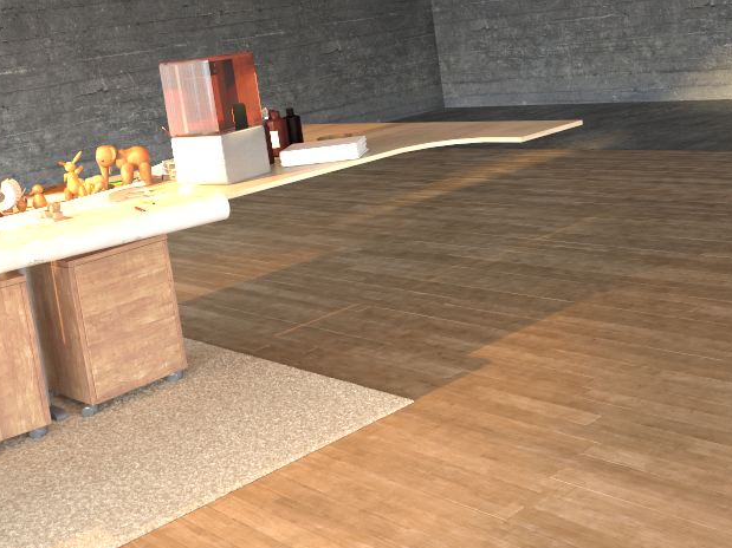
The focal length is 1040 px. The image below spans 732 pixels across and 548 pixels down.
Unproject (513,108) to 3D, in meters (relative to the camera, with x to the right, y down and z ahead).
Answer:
(1.72, -1.92, 11.98)

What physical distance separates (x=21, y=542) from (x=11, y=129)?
7.27 meters

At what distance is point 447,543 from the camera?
2611 millimetres

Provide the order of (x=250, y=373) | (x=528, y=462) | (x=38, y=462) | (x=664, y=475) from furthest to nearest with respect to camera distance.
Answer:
1. (x=250, y=373)
2. (x=38, y=462)
3. (x=528, y=462)
4. (x=664, y=475)

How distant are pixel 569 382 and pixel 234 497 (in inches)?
45.3

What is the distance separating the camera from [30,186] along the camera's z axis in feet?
31.9

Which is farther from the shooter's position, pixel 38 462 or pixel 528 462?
pixel 38 462

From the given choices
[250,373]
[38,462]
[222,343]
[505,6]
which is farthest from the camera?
[505,6]

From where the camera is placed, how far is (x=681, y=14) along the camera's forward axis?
10.2 m

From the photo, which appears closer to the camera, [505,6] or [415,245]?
[415,245]

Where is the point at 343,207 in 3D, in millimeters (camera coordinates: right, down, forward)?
(-151, -450, 7019)

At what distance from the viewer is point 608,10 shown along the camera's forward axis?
1085 cm

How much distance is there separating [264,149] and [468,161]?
449cm

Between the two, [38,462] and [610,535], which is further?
[38,462]

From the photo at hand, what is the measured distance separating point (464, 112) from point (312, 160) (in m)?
8.54

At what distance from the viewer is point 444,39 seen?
12.8m

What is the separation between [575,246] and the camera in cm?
514

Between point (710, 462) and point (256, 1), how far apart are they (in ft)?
30.2

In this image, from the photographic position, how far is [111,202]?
3.71m

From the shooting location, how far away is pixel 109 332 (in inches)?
149

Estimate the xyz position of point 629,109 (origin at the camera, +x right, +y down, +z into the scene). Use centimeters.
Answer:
(268, -166, 1043)

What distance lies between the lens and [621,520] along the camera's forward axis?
259cm

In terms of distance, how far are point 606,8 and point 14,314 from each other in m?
8.75
